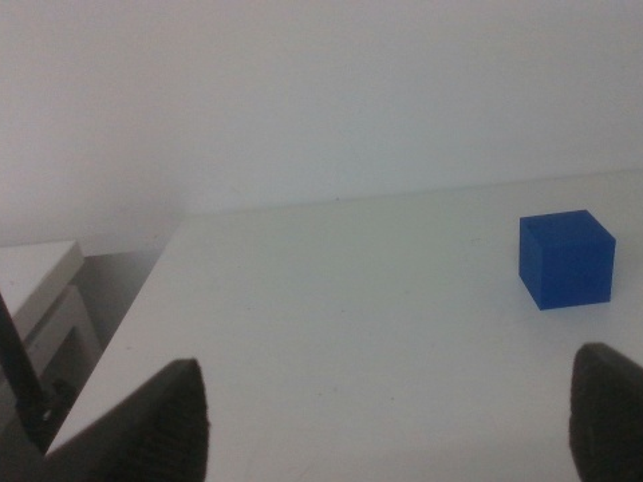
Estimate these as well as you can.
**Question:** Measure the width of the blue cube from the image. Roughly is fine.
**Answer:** 69 mm.

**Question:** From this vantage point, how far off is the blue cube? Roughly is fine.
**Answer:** 421 mm.

